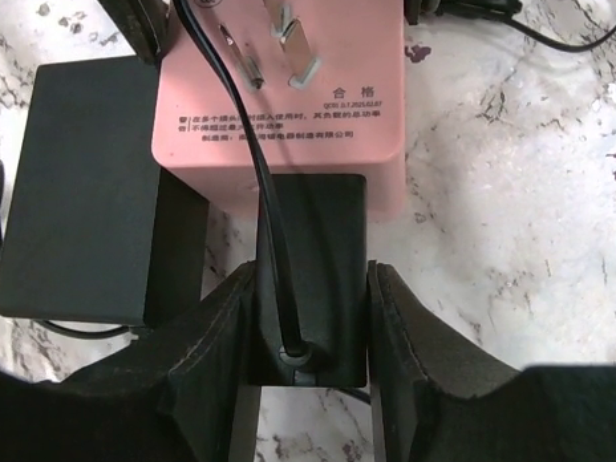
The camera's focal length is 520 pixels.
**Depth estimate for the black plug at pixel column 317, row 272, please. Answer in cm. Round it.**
Roughly 12 centimeters.

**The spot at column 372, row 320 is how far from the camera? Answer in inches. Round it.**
Roughly 5 inches.

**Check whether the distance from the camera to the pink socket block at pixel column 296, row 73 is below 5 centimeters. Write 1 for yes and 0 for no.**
0

